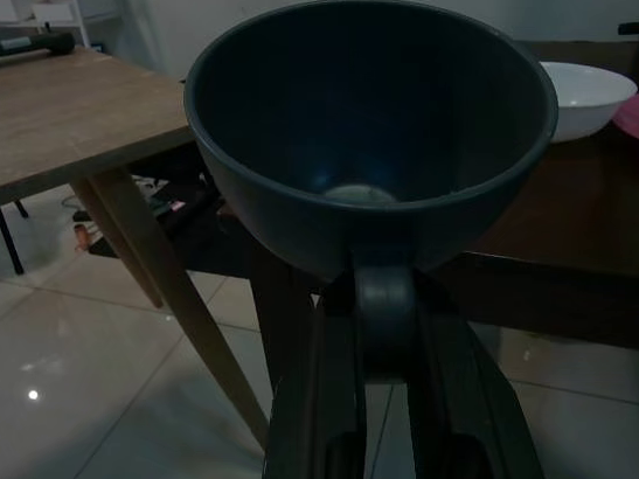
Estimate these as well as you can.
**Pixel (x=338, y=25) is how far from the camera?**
145 mm

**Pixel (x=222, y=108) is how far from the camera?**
126 mm

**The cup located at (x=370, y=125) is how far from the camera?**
167 mm

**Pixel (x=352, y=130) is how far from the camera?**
168 mm

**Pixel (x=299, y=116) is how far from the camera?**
159 mm

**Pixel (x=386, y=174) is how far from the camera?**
174 mm

